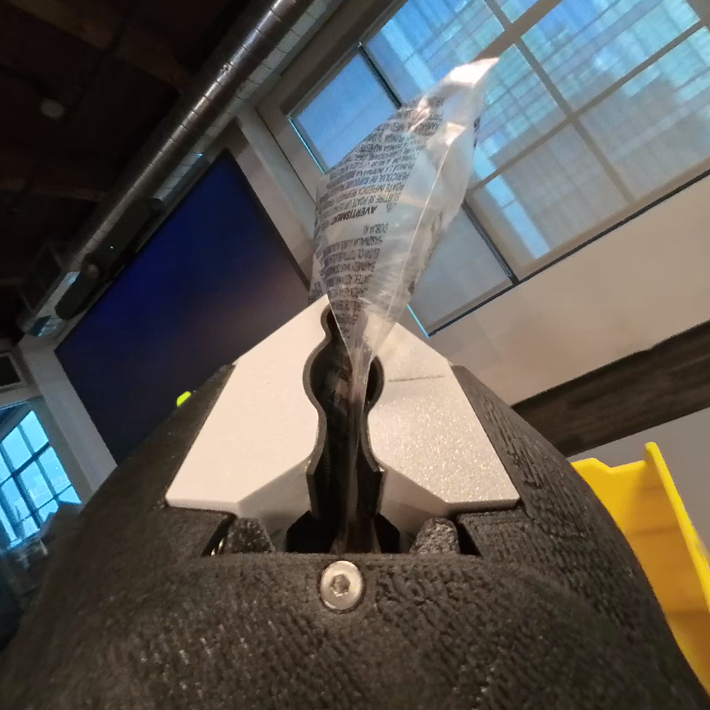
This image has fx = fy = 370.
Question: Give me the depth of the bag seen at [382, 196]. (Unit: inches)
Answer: It's roughly 3.8 inches from the lens.

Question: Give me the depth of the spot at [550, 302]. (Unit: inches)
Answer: It's roughly 94.6 inches from the lens.

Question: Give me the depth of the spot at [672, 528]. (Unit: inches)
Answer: It's roughly 9.5 inches from the lens.

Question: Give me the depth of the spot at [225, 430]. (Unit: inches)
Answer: It's roughly 3.1 inches from the lens.

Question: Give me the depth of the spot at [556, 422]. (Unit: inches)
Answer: It's roughly 85.2 inches from the lens.

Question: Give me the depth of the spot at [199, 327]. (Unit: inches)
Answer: It's roughly 64.3 inches from the lens.

